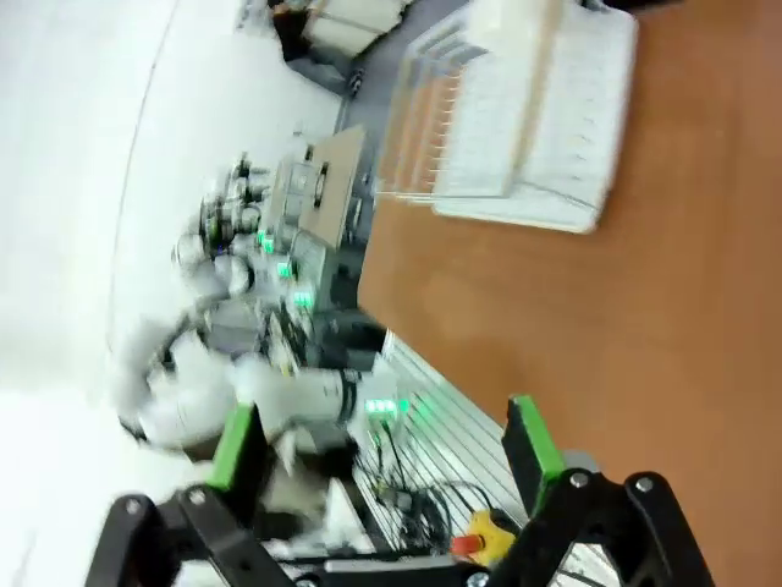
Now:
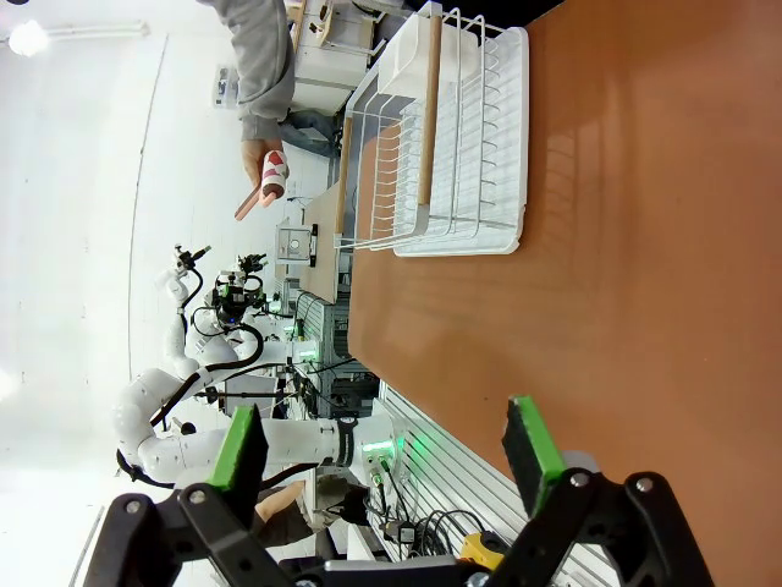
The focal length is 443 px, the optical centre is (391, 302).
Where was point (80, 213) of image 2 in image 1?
[81, 124]
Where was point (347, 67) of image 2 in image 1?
[381, 10]
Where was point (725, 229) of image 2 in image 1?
out of view
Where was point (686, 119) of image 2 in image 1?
out of view
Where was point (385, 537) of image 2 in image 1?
[376, 500]
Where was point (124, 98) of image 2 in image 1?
[142, 12]
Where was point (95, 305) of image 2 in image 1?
[85, 220]
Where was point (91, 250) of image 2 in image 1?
[87, 163]
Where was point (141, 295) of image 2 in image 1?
[133, 214]
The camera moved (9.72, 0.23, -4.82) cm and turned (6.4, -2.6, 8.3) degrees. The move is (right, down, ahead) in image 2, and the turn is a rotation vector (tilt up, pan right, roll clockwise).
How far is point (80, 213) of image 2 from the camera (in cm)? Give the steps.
In image 1: (81, 124)
Lens distortion: too large to triangulate
Depth ~ 323.3 cm
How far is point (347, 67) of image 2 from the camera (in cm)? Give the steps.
In image 1: (381, 10)
Lens distortion: too large to triangulate
Depth ~ 335.0 cm
